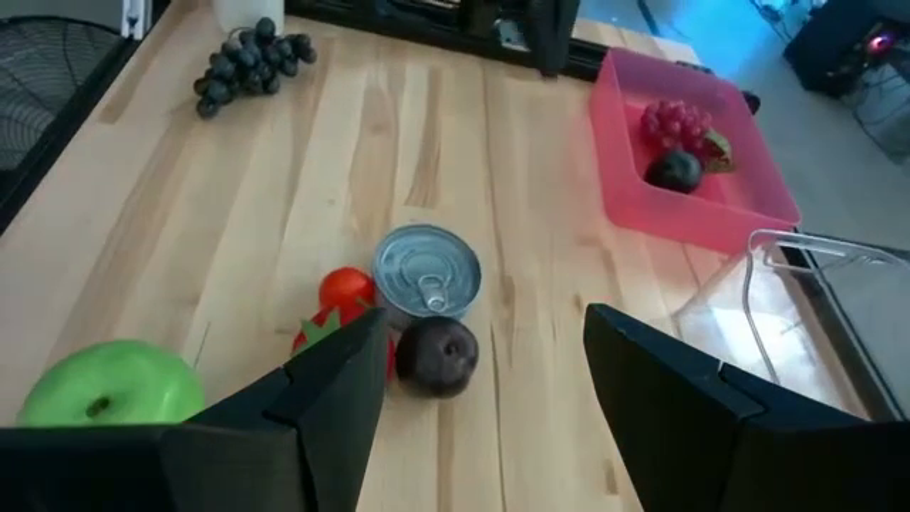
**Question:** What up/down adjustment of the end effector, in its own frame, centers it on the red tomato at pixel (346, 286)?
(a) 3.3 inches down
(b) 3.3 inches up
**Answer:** a

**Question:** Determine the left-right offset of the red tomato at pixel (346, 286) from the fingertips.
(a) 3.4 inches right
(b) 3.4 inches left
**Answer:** b

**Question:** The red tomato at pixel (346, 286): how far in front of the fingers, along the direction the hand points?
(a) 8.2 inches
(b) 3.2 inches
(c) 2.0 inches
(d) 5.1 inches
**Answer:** a

